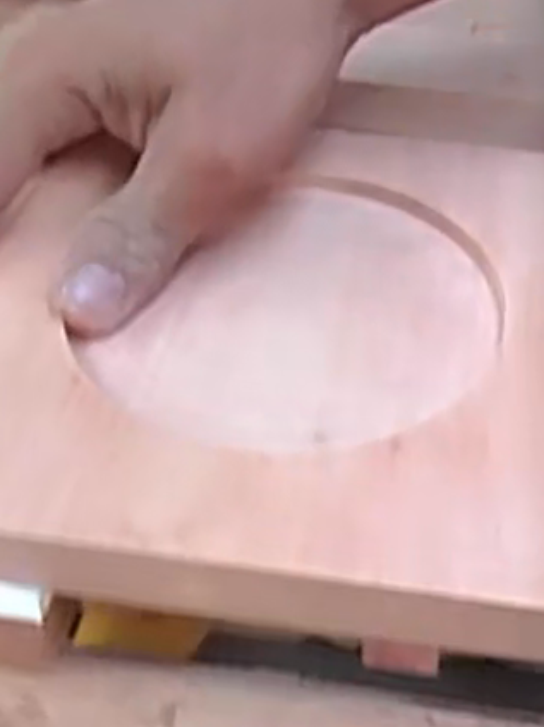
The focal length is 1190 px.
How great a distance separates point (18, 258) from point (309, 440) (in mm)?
98

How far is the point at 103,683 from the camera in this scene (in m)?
0.274

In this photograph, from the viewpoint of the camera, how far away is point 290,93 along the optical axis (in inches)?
12.10

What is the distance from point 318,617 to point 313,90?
5.40 inches

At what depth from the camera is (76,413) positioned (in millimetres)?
282

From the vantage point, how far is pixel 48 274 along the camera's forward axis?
1.032 ft

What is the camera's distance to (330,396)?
29.0cm

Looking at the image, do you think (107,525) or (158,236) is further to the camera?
(158,236)

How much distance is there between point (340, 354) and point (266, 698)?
0.083 metres

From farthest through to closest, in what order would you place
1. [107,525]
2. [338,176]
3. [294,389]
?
[338,176] → [294,389] → [107,525]

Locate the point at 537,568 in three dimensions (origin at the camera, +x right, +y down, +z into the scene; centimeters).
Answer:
(5.4, 4.1, 24.5)

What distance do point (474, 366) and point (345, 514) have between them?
58mm

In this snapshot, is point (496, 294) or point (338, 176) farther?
point (338, 176)

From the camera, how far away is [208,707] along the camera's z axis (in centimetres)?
26.9

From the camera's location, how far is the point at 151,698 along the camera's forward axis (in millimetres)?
272

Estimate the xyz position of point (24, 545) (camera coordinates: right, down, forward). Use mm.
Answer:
(-50, 37, 257)

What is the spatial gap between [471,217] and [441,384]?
6.7 centimetres

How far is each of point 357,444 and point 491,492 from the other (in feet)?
0.110

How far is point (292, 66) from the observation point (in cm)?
30.7

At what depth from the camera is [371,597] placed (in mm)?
247

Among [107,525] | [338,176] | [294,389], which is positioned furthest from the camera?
[338,176]

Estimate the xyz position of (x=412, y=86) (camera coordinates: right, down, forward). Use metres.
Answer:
(0.047, -0.093, 0.393)
